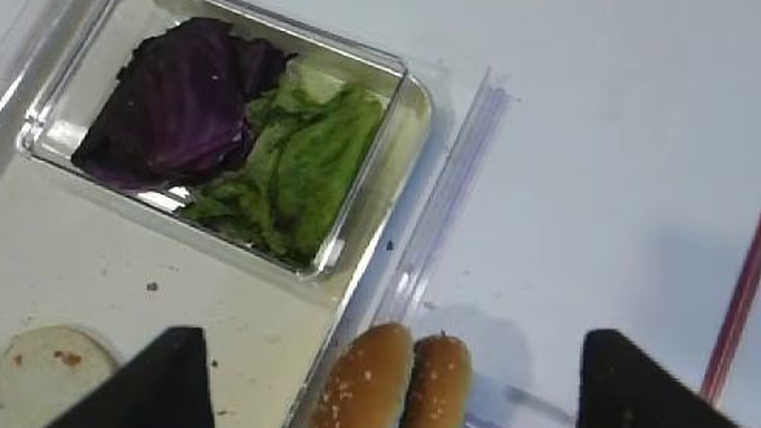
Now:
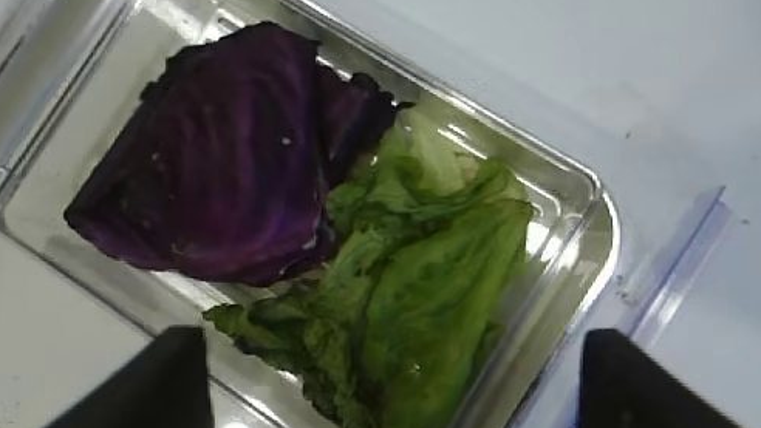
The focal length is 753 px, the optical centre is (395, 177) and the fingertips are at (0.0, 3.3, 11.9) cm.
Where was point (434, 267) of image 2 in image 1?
[318, 139]
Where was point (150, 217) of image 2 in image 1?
[131, 144]
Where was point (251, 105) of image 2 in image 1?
[190, 59]
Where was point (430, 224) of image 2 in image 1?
[314, 118]
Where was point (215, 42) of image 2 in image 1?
[164, 34]
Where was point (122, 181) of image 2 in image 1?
[110, 132]
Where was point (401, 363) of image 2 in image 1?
[305, 203]
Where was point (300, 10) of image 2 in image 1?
[217, 5]
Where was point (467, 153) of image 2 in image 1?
[336, 82]
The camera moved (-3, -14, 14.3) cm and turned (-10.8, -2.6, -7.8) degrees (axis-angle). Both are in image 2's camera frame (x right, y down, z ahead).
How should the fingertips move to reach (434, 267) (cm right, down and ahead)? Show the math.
In image 1: (318, 139)
Lens distortion: small
Without the rotation = (318, 139) rotated by (10.8, 2.6, 7.8) degrees = (367, -14)
Disparity in y = -14 − 267 = -281 px
Pixels from centre = -14 − 177 = -191 px
Depth = (focal length × move down − pixels from centre × move ahead) ÷ disparity = (753 × (-14) − (-191) × 14.3) ÷ (-281) = (-10542 − (-2731.3)) ÷ (-281) = -7810.7 ÷ (-281) = 27.8 cm
Right of the camera = (x − centre x) × depth ÷ focal length = (434 − 395) × 27.8 ÷ 753 = 1.4 cm
Down from the camera = (y − centre y) × depth ÷ focal length = (267 − 177) × 27.8 ÷ 753 = 3.3 cm
From the fingertips = (right, down, depth) − fingertips = (1.4, 3.3, 27.8) − (0.0, 3.3, 11.9) = (1.4, 0.0, 15.9) cm
Would the fingertips close on that exact spot? no
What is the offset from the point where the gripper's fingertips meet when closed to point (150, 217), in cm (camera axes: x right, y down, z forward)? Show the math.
In image 1: (131, 144)
Lens distortion: small
Without the rotation = (131, 144) rotated by (10.8, 2.6, 7.8) degrees = (178, -33)
Disparity in y = -33 − 217 = -250 px
Pixels from centre = -33 − 177 = -210 px
Depth = (focal length × move down − pixels from centre × move ahead) ÷ disparity = (753 × (-14) − (-210) × 14.3) ÷ (-250) = (-10542 − (-3003)) ÷ (-250) = -7539 ÷ (-250) = 30.2 cm
Right of the camera = (x − centre x) × depth ÷ focal length = (150 − 395) × 30.2 ÷ 753 = -9.8 cm
Down from the camera = (y − centre y) × depth ÷ focal length = (217 − 177) × 30.2 ÷ 753 = 1.6 cm
From the fingertips = (right, down, depth) − fingertips = (-9.8, 1.6, 30.2) − (0.0, 3.3, 11.9) = (-9.8, -1.7, 18.3) cm
Would the fingertips close on that exact spot? no
